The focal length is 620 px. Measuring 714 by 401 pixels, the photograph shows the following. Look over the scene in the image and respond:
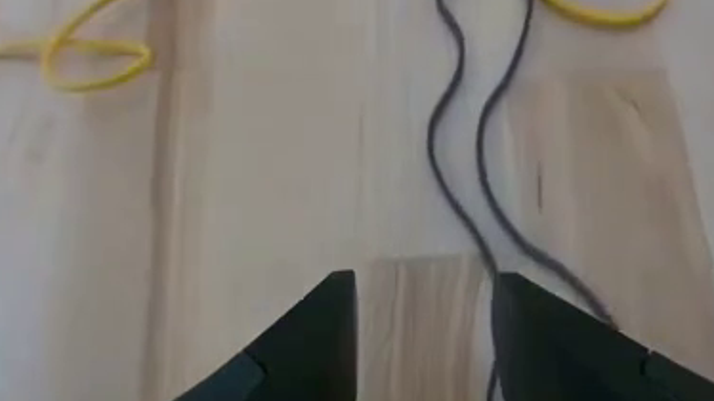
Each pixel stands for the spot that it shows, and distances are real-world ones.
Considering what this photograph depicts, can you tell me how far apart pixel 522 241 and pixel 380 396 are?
2.05 inches

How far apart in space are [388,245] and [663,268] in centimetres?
6.8

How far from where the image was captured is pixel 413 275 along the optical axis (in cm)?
15.8

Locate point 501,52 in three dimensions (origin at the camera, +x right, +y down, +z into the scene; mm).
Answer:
(41, -42, 175)

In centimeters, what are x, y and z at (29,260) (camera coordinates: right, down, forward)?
(-9.3, 1.7, 17.7)

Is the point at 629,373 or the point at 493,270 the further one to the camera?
the point at 493,270

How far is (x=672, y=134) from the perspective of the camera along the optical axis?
0.159m

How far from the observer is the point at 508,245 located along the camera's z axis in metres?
0.157

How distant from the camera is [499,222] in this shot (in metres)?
0.159

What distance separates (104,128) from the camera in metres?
0.188

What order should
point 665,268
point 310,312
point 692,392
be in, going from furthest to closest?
point 665,268 > point 310,312 > point 692,392

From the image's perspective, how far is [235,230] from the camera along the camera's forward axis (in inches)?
6.70

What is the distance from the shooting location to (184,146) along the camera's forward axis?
0.595 ft

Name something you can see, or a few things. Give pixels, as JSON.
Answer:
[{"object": "dark band", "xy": [480, 128]}]

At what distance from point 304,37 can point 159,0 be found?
53 millimetres

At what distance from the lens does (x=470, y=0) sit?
18.2 cm

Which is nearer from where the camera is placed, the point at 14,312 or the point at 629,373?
the point at 629,373

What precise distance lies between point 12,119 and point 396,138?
12.1 cm
